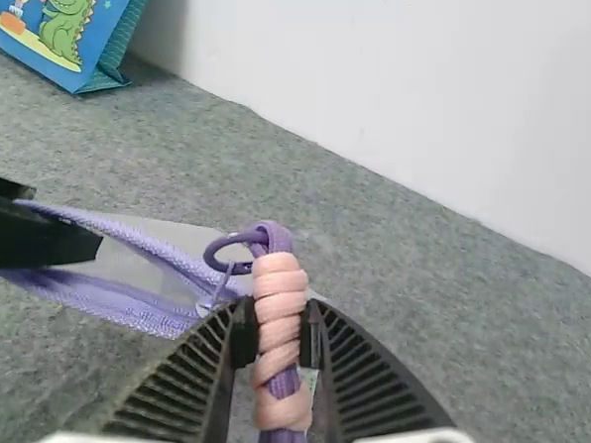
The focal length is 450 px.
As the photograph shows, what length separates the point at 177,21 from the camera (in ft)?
1.894

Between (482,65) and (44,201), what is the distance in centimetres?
42.0

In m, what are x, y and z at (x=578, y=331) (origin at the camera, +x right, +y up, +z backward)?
(0.259, -0.101, -0.402)

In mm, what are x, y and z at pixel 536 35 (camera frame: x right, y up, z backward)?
(219, 169, -401)

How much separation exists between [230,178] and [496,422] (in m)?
0.321

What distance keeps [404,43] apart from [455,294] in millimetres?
259

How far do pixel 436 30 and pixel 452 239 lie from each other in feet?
0.695

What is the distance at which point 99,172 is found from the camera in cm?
43.0

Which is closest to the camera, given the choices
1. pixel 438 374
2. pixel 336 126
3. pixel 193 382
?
pixel 193 382

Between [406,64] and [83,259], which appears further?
[406,64]

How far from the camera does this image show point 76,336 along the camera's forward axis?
0.297m

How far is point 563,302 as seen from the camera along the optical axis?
427mm

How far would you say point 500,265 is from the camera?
1.486 feet

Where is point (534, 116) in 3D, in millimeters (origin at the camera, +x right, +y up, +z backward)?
(235, 103, -433)

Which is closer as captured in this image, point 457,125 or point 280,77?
point 457,125

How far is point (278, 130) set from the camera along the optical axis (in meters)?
0.570

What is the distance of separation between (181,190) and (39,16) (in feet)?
0.956

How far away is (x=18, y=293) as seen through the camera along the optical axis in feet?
1.024

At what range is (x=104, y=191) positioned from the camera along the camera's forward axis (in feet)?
1.347

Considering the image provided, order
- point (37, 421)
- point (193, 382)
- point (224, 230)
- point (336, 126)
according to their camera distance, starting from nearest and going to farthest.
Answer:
point (193, 382) < point (37, 421) < point (224, 230) < point (336, 126)

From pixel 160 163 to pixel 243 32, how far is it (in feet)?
0.655

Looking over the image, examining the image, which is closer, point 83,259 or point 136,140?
point 83,259

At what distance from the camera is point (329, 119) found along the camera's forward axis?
1.776 ft
